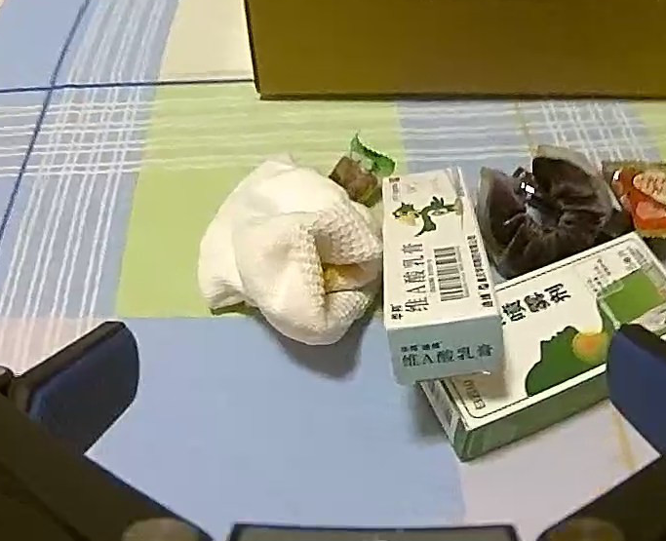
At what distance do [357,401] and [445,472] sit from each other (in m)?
0.048

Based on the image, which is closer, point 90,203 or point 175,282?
point 175,282

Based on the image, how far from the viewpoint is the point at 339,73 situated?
404mm

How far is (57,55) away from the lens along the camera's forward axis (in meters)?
0.454

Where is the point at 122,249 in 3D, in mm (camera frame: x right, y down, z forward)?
(-106, -9, 357)

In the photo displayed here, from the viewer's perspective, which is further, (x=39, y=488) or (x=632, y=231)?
(x=632, y=231)

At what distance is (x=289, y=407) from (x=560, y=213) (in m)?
0.150

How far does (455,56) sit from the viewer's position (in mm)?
391

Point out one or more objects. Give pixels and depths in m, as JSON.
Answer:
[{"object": "dark scrunchie", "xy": [545, 212], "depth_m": 0.329}, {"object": "small white ointment box", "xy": [438, 285], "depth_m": 0.258}, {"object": "checked tablecloth", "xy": [101, 41], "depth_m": 0.461}, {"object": "green-and-white medicine box", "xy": [550, 353], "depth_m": 0.278}, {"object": "white cloth", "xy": [287, 260], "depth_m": 0.286}, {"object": "red snack packet", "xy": [652, 202], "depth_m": 0.335}]

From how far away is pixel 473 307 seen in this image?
0.794ft

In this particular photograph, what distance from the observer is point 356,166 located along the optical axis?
14.27 inches

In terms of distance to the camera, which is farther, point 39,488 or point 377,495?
point 377,495

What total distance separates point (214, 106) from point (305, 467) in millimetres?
229

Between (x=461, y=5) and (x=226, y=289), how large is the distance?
7.55 inches

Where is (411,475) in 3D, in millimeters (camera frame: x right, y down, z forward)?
(30, 82, 282)

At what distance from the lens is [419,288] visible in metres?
0.259

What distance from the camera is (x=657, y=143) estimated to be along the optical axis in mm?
391

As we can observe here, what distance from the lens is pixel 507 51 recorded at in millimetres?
386
